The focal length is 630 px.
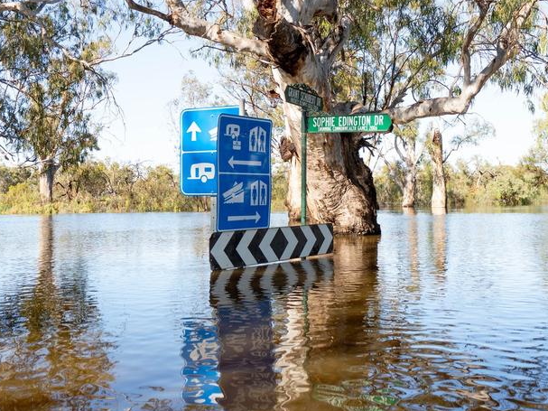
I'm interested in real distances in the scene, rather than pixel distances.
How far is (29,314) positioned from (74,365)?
1.77 m

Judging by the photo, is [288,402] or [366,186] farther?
[366,186]

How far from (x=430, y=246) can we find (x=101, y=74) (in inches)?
478

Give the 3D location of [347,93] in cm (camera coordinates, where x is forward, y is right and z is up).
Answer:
(2312, 253, 403)

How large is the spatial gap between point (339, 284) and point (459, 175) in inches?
2808

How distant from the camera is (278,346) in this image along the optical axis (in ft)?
12.6

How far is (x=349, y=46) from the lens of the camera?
21109 millimetres

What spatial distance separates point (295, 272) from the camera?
320 inches

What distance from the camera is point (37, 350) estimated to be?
3581 mm

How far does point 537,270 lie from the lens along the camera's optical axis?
8255 mm

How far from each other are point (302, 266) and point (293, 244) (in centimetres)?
33

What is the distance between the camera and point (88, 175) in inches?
2107

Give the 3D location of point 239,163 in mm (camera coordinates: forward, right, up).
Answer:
(8154, -464, 540)

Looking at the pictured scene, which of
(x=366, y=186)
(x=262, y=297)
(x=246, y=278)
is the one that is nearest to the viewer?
(x=262, y=297)

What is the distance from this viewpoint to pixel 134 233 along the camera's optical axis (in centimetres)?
1729

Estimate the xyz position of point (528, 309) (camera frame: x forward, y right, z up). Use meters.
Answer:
(5.36, 1.97, -0.82)

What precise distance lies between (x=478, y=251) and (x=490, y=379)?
27.0 feet

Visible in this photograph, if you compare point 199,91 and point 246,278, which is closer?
point 246,278

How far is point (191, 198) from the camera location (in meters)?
52.1

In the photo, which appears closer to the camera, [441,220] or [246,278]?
[246,278]

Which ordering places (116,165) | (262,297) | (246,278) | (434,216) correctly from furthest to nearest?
(116,165), (434,216), (246,278), (262,297)

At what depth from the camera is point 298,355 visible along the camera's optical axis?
143 inches

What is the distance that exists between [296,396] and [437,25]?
57.8 feet
